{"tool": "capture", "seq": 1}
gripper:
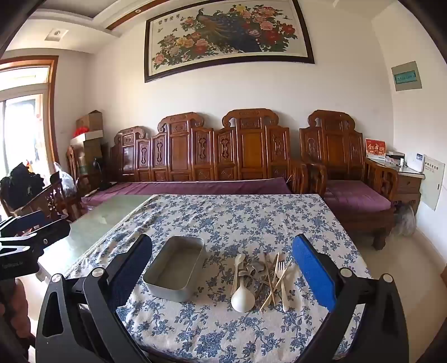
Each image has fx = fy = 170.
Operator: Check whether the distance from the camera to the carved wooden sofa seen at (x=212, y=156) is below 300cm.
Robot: Yep.
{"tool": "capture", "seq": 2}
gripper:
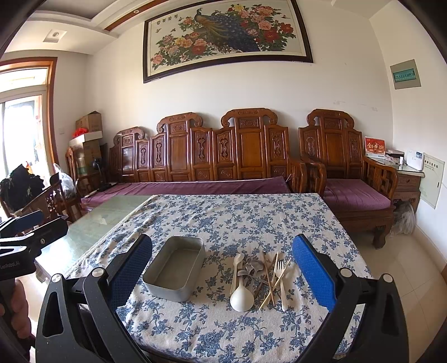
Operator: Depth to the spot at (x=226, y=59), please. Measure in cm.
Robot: ~133.0cm.
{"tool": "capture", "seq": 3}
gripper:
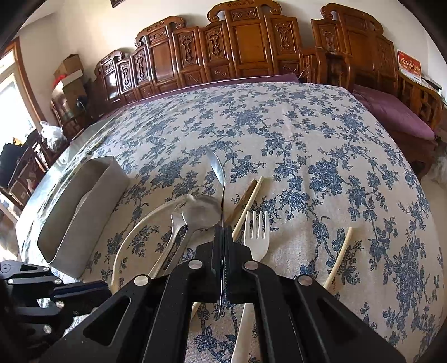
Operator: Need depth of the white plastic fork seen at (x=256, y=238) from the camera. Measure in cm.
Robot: ~16.5cm.
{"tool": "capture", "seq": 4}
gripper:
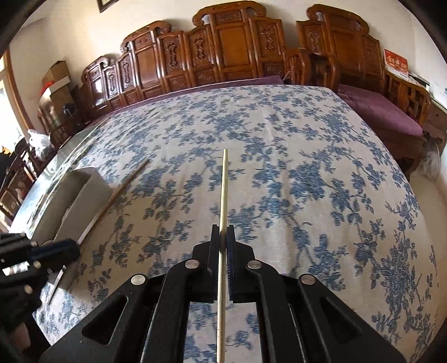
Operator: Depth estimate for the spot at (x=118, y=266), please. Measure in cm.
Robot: ~16.4cm.
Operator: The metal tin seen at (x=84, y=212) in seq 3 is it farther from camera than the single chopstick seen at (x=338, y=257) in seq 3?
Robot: Yep.
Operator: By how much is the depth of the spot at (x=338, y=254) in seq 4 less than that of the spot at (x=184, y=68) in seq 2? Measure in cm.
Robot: 130.3cm.
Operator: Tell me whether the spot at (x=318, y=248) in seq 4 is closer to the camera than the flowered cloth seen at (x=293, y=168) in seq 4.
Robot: Yep.
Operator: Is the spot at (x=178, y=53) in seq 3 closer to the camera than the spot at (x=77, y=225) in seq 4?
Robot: Nope.
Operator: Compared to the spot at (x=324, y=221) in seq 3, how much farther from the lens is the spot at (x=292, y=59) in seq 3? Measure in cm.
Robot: ~67.4cm.
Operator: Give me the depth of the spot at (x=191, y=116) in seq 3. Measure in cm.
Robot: ~39.8cm.
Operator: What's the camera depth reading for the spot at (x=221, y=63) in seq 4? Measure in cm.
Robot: ~96.5cm.
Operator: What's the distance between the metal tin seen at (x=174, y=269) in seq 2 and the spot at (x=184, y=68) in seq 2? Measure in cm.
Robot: ~178.8cm.
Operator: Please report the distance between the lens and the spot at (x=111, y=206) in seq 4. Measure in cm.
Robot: ~23.7cm.
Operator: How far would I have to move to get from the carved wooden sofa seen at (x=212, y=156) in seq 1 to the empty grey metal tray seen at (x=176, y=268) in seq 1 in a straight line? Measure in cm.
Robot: ~126.3cm.
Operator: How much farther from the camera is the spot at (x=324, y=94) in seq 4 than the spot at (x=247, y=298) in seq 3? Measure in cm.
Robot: 33.4cm.
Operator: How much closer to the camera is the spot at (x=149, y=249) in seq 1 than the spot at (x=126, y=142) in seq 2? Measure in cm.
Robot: 170.5cm.
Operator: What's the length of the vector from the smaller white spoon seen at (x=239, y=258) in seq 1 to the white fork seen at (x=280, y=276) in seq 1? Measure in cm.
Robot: ~12.7cm.
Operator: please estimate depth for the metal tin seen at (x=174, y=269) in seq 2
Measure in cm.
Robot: ~45.3cm.
